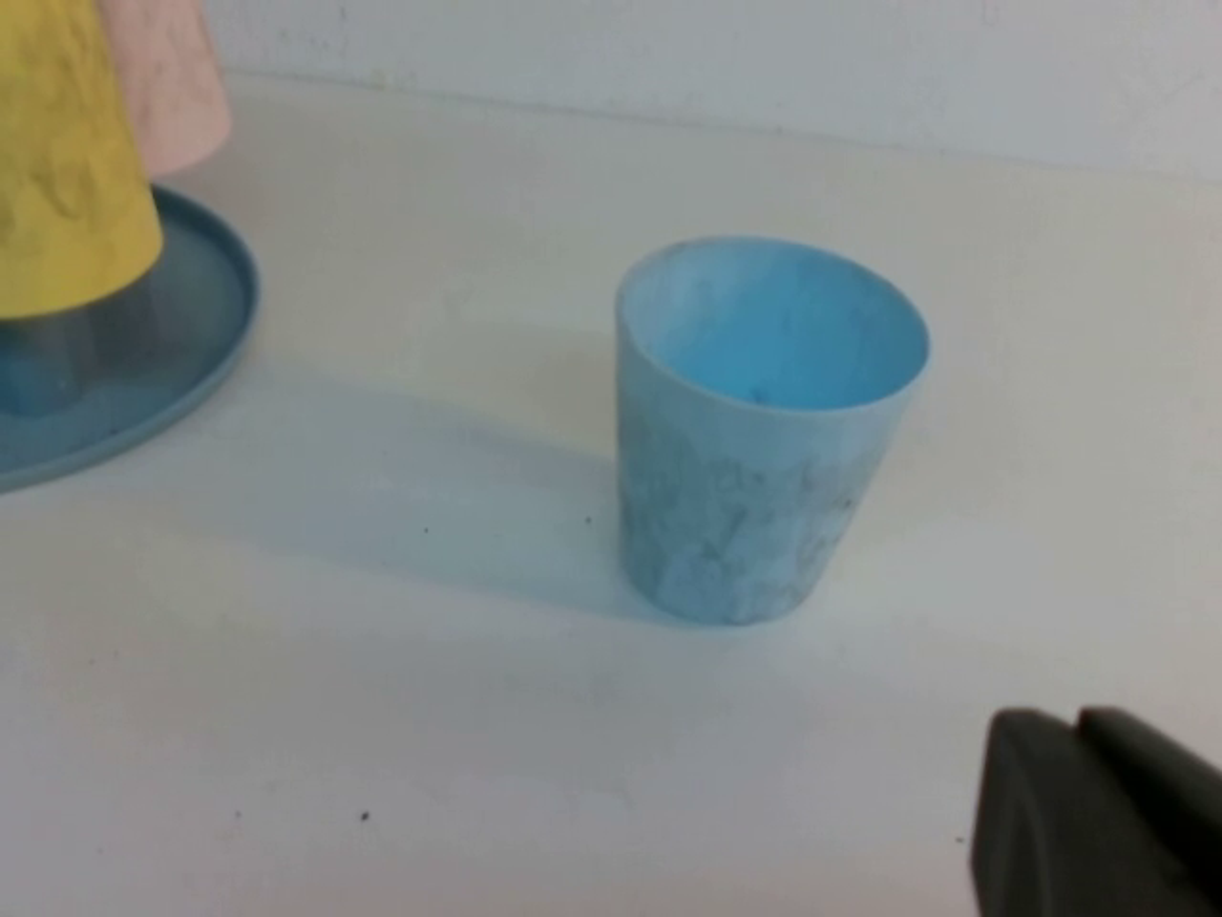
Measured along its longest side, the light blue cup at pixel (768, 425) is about 10.7 cm.
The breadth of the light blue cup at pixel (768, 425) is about 6.9 cm.
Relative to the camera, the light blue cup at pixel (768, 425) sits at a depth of 27.2 cm.
